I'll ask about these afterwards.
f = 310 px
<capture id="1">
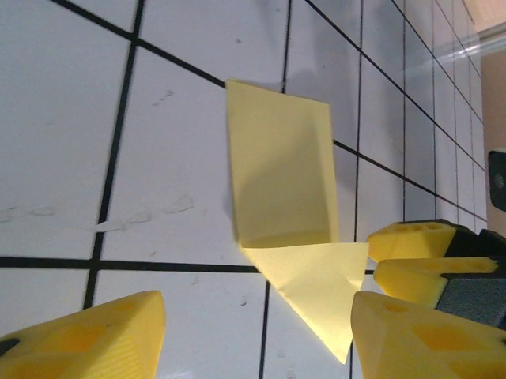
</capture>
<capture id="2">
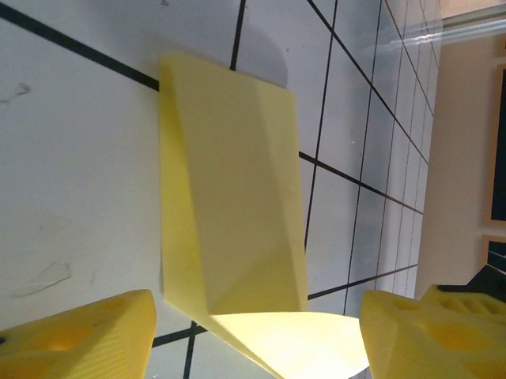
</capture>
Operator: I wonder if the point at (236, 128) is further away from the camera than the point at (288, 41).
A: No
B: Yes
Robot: A
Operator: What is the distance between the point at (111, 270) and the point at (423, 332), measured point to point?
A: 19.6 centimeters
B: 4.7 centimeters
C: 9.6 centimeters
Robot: C
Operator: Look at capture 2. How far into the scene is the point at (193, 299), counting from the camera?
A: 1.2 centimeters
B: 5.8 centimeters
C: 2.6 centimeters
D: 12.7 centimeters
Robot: D
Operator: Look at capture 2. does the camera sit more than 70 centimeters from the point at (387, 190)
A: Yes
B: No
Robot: B
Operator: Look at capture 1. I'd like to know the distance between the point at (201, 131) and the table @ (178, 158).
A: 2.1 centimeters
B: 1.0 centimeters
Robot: A
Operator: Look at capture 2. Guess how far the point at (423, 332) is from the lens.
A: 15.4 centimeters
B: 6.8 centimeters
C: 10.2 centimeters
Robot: B
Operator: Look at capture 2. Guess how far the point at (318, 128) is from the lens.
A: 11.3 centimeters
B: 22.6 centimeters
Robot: B
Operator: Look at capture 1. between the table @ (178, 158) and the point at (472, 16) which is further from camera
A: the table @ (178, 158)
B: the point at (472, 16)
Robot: B
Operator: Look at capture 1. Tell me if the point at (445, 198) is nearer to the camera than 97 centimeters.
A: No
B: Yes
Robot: B
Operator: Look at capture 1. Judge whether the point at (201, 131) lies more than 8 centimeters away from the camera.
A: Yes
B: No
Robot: A
